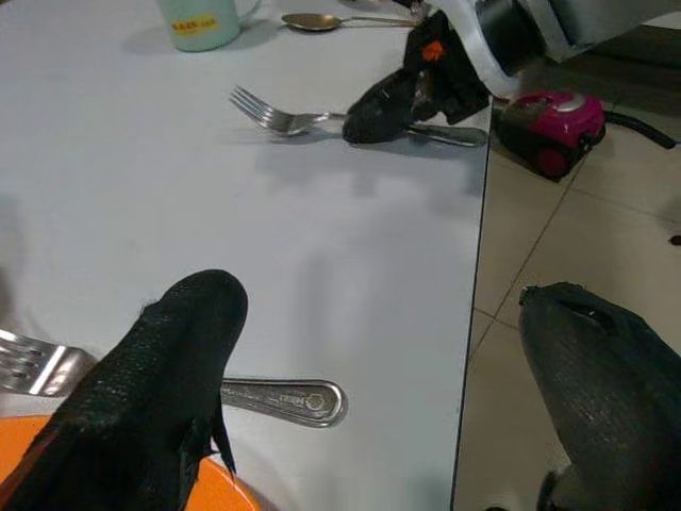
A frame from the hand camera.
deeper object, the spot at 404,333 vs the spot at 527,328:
The spot at 404,333.
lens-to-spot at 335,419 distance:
20 cm.
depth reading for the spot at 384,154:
31 cm.
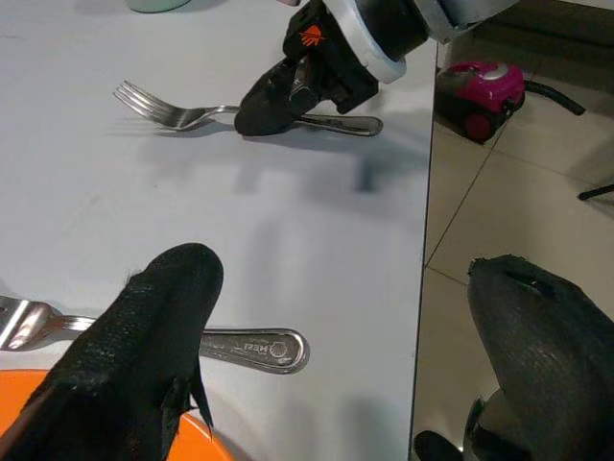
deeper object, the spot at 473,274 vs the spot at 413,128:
The spot at 413,128.
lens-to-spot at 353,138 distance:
27 cm.
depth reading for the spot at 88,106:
31 cm.
